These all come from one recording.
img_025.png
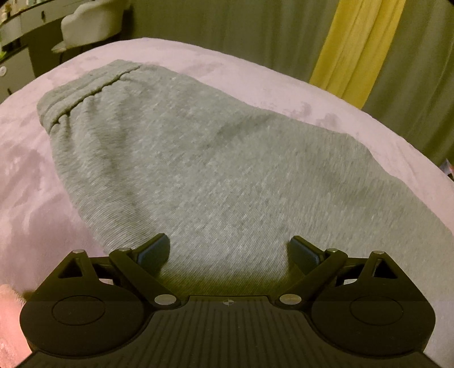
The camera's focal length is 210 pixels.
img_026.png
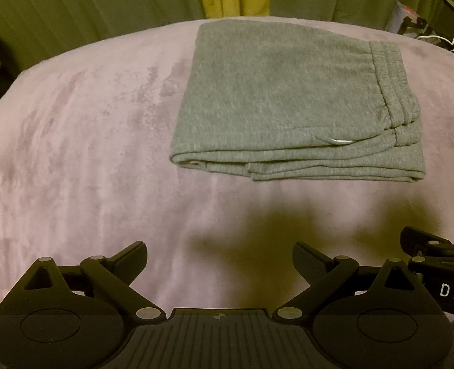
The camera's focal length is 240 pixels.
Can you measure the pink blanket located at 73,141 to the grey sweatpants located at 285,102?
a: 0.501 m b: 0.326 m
b: 0.326 m
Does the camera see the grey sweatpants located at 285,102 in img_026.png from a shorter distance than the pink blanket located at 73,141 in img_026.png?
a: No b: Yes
b: Yes
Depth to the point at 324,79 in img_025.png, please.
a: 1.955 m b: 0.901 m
b: 0.901 m
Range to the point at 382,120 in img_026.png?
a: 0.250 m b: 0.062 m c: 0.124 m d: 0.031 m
a: 0.250 m
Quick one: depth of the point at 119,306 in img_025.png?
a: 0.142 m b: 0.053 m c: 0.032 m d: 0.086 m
b: 0.053 m
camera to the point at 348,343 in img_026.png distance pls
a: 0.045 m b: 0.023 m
a: 0.045 m
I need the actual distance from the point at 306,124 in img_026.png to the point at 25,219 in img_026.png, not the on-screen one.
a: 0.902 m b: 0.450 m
b: 0.450 m
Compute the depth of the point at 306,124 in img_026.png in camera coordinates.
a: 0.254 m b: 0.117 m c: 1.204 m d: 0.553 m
a: 0.254 m
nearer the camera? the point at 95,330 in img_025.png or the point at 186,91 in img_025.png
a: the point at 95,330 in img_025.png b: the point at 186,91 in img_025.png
a: the point at 95,330 in img_025.png
